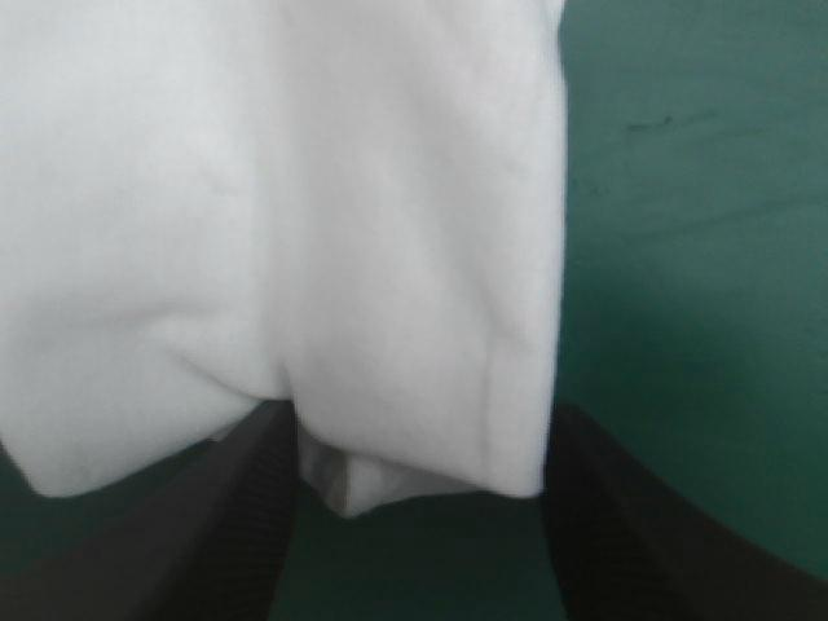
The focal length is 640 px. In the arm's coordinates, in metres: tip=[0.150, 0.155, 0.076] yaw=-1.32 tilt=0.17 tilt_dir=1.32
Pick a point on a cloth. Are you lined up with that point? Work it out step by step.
Cloth: at (268, 199)
Where the gripper would land: (419, 448)
Gap right in the image ≈ -0.027 m
Gap up in the image ≈ 0.047 m
Image right, in the arm's axes = (cos(yaw), sin(yaw)) = (cos(-1.32), sin(-1.32)) = (0.248, -0.969)
Image up, in the arm's axes = (-sin(yaw), cos(yaw)) = (0.969, 0.248)
Move = gap right · image right + gap up · image up = -0.027 · (0.248, -0.969) + 0.047 · (0.969, 0.248) = (0.039, 0.038) m
Target = tip + move = (0.150, 0.155) + (0.039, 0.038) = (0.189, 0.193) m
Distance to move = √(0.039² + 0.038²) = 0.054 m
Lined up (within 0.02 m)? 0.054 ≥ 0.02, so no
